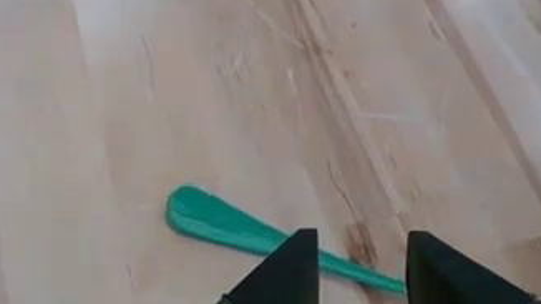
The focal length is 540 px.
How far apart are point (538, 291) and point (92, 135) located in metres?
0.226

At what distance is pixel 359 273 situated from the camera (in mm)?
235

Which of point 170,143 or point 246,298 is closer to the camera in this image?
point 246,298

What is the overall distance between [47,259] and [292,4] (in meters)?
0.196

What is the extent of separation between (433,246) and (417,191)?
0.184 metres

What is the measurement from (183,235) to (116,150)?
0.048 m

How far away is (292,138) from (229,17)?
3.21 inches

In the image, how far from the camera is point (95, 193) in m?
0.227

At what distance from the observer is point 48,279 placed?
8.08 inches

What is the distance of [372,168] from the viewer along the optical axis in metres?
0.273

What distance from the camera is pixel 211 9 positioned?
0.986ft

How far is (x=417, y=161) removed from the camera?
0.929ft

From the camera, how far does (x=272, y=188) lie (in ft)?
0.824

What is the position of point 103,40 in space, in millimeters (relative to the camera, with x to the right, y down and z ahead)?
(-80, -54, 270)

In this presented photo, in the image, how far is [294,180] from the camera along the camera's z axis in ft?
0.841

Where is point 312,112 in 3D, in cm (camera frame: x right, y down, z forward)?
(2.2, -2.1, 28.1)

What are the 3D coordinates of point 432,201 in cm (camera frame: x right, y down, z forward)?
(8.3, 2.6, 27.2)

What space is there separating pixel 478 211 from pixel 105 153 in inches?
7.36

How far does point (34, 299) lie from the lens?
0.657 feet

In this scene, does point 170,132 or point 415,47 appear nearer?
point 170,132

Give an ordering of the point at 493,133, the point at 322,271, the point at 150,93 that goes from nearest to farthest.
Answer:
the point at 322,271 < the point at 150,93 < the point at 493,133

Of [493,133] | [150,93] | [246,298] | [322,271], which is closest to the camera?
[246,298]

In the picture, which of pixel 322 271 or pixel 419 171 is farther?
pixel 419 171
